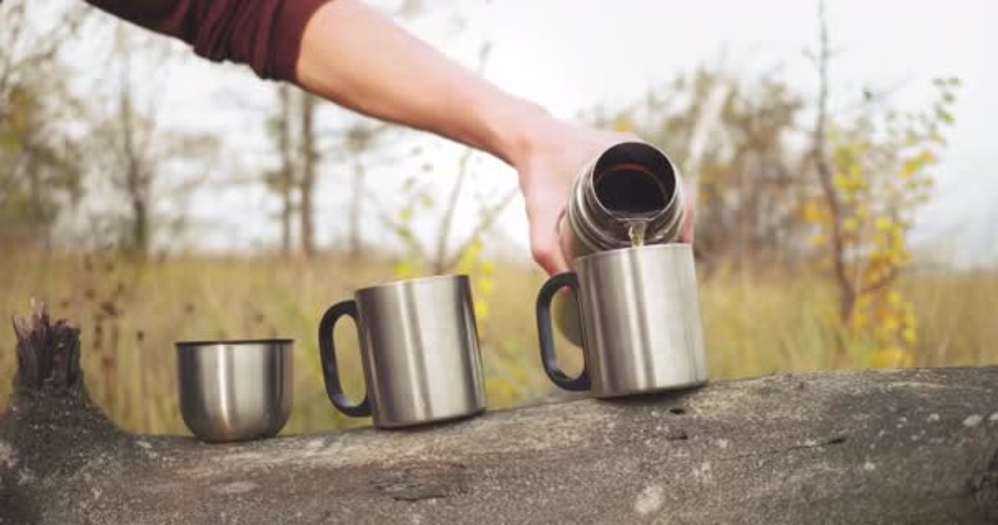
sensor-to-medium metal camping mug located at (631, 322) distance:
0.822 m.
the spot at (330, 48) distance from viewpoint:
1.006 m.
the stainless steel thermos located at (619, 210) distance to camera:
0.898 m.
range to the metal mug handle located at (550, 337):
0.866 m.
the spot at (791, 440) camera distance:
0.811 m.
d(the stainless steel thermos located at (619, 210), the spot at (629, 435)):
0.152 m.
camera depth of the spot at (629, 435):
0.832 m.
